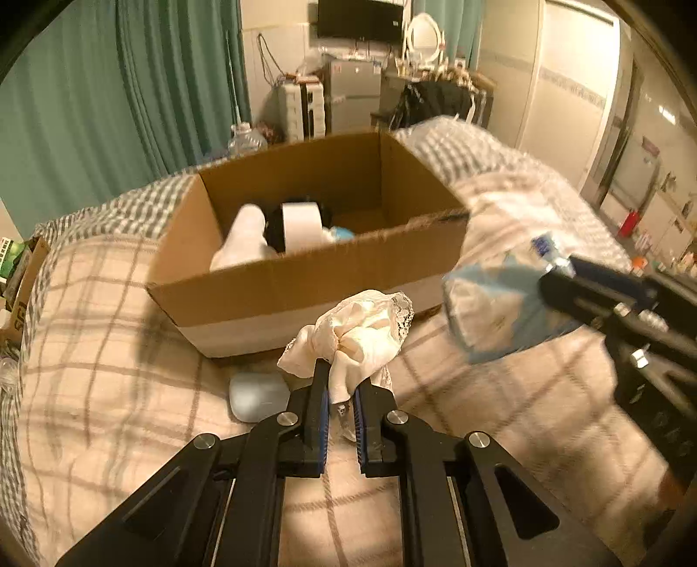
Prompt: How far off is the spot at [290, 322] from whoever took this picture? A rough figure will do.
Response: That's 18cm.

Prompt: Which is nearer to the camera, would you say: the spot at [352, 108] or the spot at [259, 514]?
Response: The spot at [259, 514] is closer to the camera.

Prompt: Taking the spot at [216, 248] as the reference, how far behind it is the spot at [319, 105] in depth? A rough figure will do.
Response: Something like 117cm.

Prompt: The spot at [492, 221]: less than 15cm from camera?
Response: No

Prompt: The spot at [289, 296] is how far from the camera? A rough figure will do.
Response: It's roughly 16cm from the lens.

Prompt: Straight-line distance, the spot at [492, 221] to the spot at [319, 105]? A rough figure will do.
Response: About 172cm.

